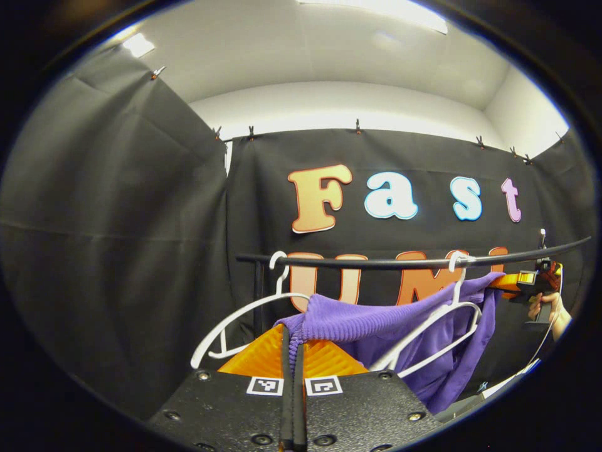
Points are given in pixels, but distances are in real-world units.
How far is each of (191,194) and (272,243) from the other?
408 millimetres

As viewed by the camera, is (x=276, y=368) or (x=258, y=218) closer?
(x=276, y=368)

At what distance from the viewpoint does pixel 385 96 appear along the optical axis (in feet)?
3.506

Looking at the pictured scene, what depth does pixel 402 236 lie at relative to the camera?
0.732 metres

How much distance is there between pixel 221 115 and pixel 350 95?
0.919 m

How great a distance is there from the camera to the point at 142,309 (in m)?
0.357

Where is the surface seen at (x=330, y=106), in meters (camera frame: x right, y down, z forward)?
(0.196, -0.881, 1.081)

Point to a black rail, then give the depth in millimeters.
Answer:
(408,263), 270 millimeters

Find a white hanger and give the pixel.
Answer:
(446, 320)

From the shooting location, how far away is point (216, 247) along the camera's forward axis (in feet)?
2.549

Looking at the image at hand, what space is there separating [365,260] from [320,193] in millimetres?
613

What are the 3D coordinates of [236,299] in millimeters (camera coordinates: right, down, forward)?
(-280, 364, 794)

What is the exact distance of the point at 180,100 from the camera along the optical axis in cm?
57.9

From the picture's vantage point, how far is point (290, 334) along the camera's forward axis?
0.386 feet

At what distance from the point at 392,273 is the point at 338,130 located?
2.774 feet

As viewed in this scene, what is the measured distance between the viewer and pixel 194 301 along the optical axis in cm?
57.3

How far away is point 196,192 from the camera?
71.4cm

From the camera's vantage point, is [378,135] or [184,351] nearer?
[184,351]

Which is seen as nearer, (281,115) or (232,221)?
(232,221)
